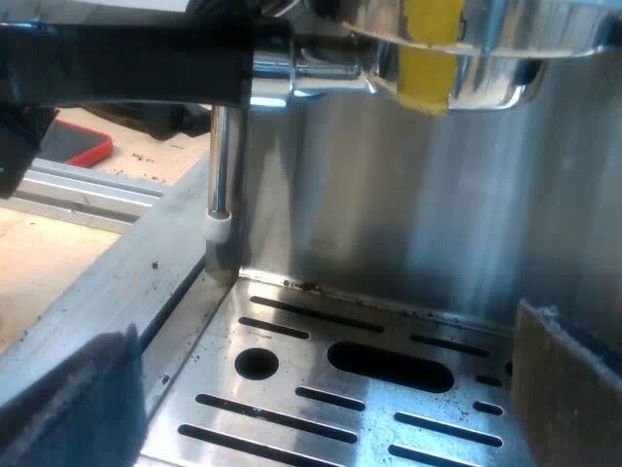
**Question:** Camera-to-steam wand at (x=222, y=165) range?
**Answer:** From where the picture was taken, the steam wand at (x=222, y=165) is about 27.1 centimeters away.

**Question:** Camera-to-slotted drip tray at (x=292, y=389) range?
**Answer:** From where the picture was taken, the slotted drip tray at (x=292, y=389) is about 24.8 centimeters away.

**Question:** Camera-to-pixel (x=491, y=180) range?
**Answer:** From where the picture was taken, pixel (x=491, y=180) is about 25.9 centimeters away.

